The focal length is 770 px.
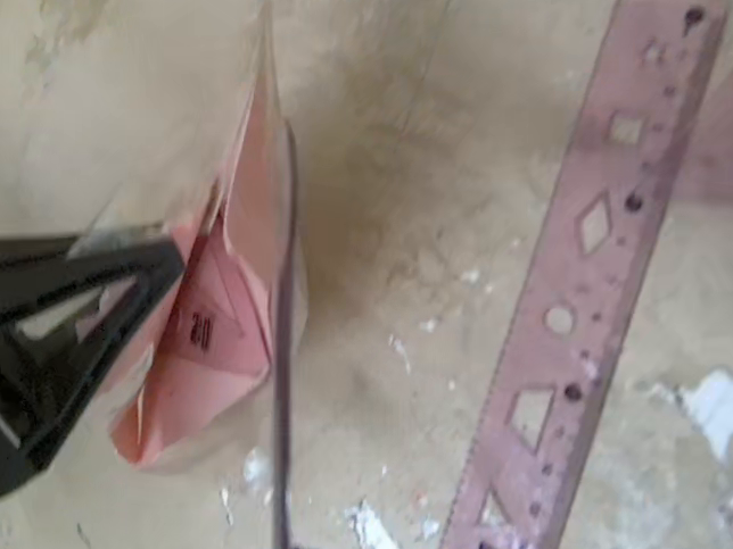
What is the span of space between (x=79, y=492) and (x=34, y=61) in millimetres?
244

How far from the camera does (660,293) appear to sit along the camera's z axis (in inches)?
8.24

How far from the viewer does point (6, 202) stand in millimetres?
426

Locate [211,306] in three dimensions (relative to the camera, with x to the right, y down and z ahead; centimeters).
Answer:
(-5.3, 0.9, 25.3)

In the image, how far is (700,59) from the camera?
0.211 metres

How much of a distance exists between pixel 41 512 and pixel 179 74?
0.657 ft

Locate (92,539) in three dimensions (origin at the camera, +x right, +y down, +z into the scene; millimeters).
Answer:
(-118, 103, 328)

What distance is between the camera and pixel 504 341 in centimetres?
23.2

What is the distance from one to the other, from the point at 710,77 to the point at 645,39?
0.021m

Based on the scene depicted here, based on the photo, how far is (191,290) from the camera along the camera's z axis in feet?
0.842

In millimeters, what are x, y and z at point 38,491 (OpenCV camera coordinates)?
(-156, 94, 359)

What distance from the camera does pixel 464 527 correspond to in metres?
0.231

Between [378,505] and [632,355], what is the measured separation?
0.088m

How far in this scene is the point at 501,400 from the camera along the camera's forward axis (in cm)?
23.0

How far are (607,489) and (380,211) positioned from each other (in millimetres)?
104

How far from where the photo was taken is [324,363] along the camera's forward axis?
27.0cm

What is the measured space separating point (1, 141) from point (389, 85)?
0.958 ft

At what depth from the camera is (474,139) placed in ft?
0.813
